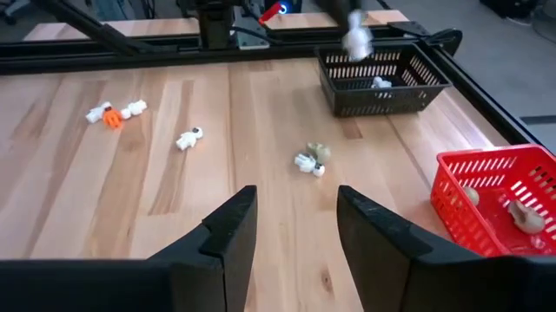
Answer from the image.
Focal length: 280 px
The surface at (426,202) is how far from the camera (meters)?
Approximately 0.30 m.
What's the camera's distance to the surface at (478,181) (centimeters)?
Approximately 29 cm.
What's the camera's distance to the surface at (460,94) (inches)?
Approximately 17 in.
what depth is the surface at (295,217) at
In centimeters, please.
Approximately 28 cm.
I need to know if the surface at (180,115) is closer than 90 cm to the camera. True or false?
True.
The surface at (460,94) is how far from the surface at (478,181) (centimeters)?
Approximately 20 cm.
